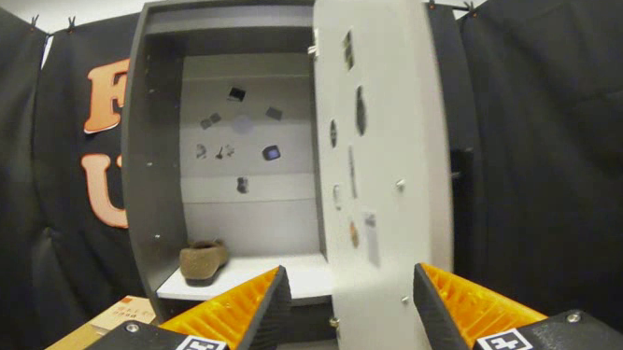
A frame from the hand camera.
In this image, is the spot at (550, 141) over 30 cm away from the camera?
yes
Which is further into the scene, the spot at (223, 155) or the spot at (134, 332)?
the spot at (223, 155)
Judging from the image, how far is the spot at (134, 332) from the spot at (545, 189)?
approximately 109.9 cm
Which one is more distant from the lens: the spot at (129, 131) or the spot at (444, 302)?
the spot at (129, 131)
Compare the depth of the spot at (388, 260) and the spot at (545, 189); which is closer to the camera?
the spot at (388, 260)
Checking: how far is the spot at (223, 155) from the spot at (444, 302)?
approximately 65.5 cm
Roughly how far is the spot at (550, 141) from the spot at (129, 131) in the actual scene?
approximately 111.1 cm
